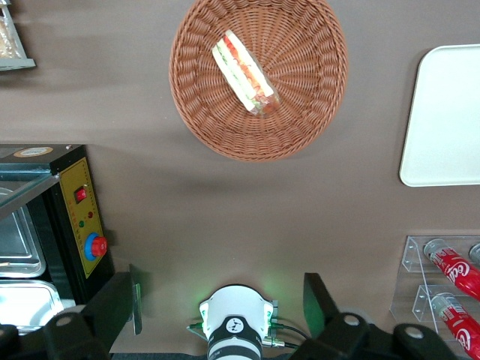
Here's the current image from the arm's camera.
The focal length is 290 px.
how far should the hand go to the side and up or down to be in front of the reddish-brown wicker basket at <202, 112>
Measure in centimetres. Leave out the unit. Positive means right and down.
[-5.8, -11.9]

left/right + up/down from the gripper axis to the sandwich at <244, 71>
Measure in centimetres. Leave out the unit. Count right and down as positive.
[1.7, -17.3]

would 51 cm of forward travel leave the gripper short of the sandwich at <244, 71>
Yes or no?
No

